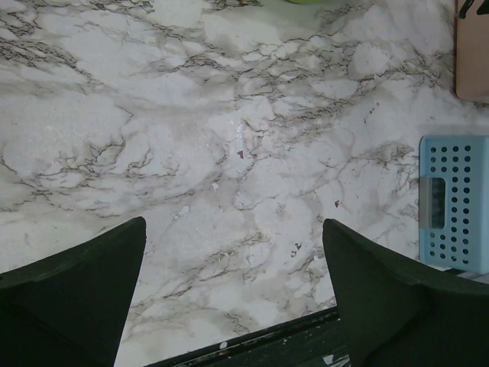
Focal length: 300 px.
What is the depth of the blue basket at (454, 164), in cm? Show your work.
Real size ≈ 19.4 cm
Edges: (454, 135), (454, 267)
Size in the image = 267 - 135 = 132 px
Distance = focal length * real size / size in the image = 300 * 19.4 / 132 = 44.1 cm
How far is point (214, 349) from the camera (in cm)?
33.3
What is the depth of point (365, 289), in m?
0.096
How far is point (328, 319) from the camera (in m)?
0.402
